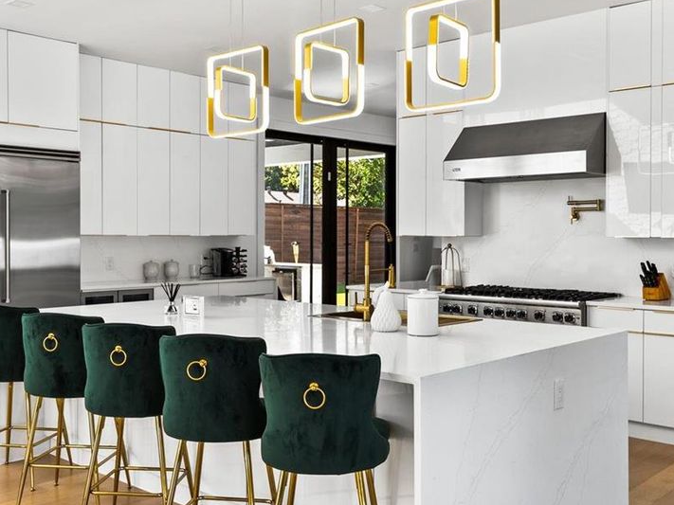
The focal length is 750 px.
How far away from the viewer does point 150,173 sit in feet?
22.7

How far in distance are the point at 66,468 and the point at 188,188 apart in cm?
392

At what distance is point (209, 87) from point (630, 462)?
3220mm

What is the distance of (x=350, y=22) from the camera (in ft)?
10.9

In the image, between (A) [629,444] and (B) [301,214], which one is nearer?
(A) [629,444]

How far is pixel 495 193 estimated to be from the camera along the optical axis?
6211mm

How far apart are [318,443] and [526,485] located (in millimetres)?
969

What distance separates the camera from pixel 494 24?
315cm

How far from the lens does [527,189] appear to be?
237 inches

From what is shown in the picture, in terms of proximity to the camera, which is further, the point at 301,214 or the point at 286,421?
the point at 301,214

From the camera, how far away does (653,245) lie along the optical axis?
5.34 metres

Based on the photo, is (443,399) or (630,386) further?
(630,386)

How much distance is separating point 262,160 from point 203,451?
509 cm

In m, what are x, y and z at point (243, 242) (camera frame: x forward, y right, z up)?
(8.11, -1.02, 0.11)

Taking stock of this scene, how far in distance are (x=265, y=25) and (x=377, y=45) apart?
1026 millimetres

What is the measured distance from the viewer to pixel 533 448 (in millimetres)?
2904

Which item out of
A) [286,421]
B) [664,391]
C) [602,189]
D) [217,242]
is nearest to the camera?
[286,421]

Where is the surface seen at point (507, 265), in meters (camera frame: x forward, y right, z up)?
(6.13, 1.39, -0.11)

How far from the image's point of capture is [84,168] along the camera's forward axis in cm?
643

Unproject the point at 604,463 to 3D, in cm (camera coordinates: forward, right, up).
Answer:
(331, 117, -93)

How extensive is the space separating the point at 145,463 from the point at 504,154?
3277 millimetres

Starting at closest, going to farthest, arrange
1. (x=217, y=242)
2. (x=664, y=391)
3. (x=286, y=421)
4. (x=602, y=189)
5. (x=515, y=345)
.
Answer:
1. (x=286, y=421)
2. (x=515, y=345)
3. (x=664, y=391)
4. (x=602, y=189)
5. (x=217, y=242)

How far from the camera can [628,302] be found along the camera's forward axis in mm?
4927
